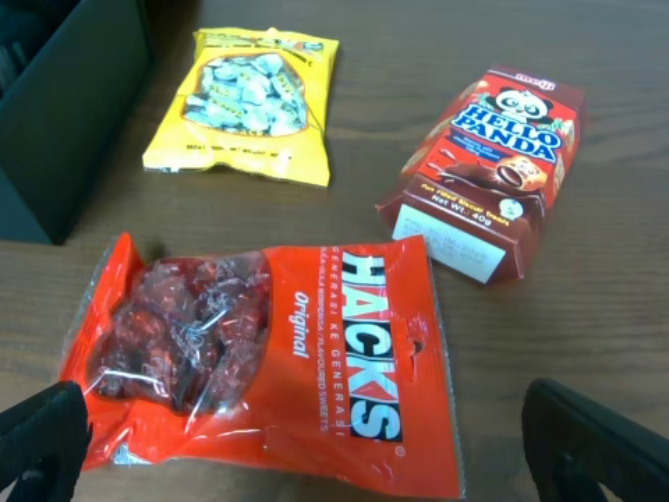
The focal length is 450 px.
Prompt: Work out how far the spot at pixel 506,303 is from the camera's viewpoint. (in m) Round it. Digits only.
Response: 0.24

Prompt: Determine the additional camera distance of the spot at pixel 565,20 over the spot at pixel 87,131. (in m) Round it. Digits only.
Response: 0.17

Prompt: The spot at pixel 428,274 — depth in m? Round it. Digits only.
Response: 0.22

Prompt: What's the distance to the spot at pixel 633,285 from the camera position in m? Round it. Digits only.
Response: 0.26

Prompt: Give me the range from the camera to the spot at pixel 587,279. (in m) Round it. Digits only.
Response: 0.26

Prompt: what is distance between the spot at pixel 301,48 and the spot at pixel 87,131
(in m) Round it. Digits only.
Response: 0.16

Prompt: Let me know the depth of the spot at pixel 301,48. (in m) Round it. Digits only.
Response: 0.33

